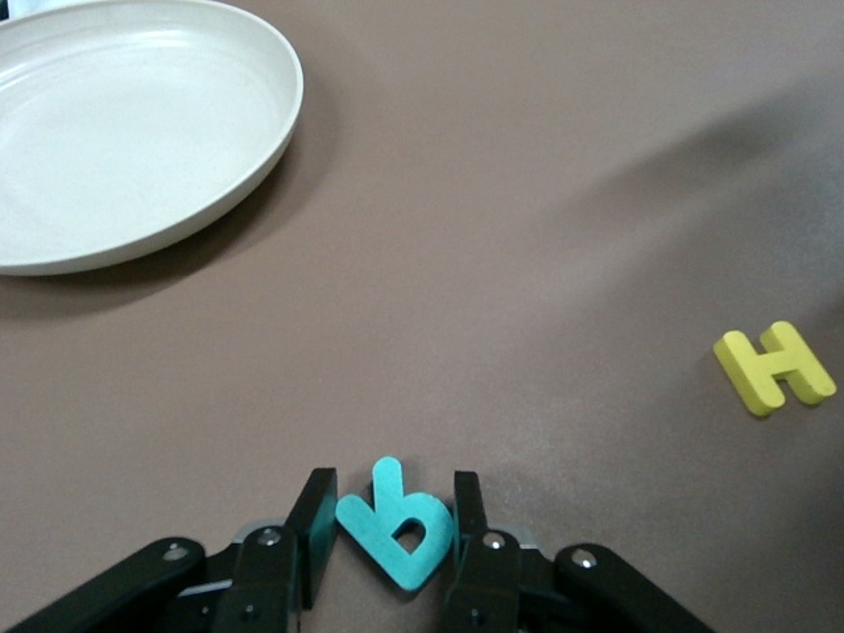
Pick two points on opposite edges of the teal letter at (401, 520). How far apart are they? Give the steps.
True size ≈ 2.4 cm
Opposite edges: (369, 554), (428, 493)
Size in pixels = √((428 − 369)² + (554 − 493)²) = 85 px
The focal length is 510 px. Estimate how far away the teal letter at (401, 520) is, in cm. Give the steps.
Depth = focal length × true size ÷ size in pixels = 510 × 2.4 ÷ 85 = 14.4 cm
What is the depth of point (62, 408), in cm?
18.2
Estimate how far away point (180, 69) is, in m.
0.288
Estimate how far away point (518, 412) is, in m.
0.181
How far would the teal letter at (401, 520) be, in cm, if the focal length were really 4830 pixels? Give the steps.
Depth = focal length × true size ÷ size in pixels = 4830 × 2.4 ÷ 85 = 136.4 cm
